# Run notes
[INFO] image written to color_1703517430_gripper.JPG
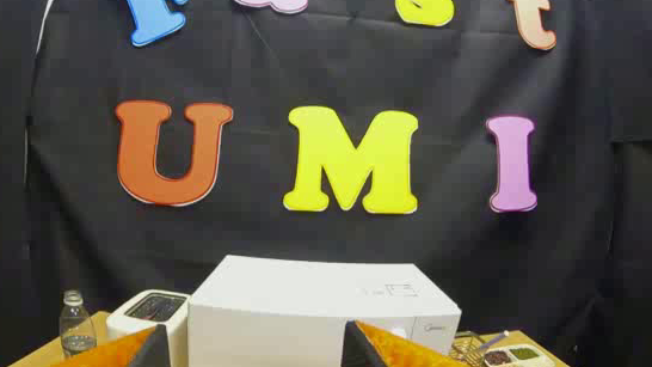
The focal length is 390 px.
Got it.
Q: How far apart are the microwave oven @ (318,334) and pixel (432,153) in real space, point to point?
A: Best guess: 622mm.
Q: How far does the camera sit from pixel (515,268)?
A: It's 920mm away.
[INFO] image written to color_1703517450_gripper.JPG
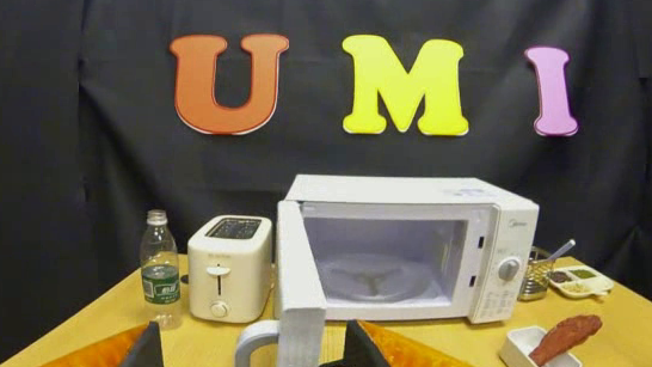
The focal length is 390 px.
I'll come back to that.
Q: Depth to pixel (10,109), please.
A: Approximately 606mm.
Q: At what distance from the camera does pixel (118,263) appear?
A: Approximately 895mm.
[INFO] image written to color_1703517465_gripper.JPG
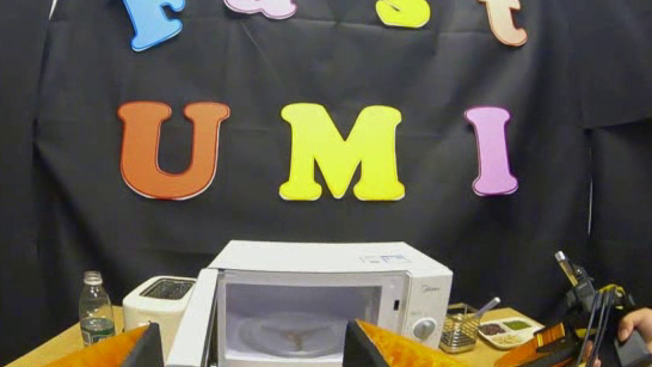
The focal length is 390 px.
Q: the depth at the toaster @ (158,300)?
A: 564mm, roughly.
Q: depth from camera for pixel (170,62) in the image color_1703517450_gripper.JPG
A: Its depth is about 856mm.
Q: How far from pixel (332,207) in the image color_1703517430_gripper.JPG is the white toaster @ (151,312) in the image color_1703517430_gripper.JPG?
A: They're about 517mm apart.
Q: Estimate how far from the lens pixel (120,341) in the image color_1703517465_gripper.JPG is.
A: I'd say 117mm.
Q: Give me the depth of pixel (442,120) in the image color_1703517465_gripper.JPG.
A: The camera is 1035mm from pixel (442,120) in the image color_1703517465_gripper.JPG.
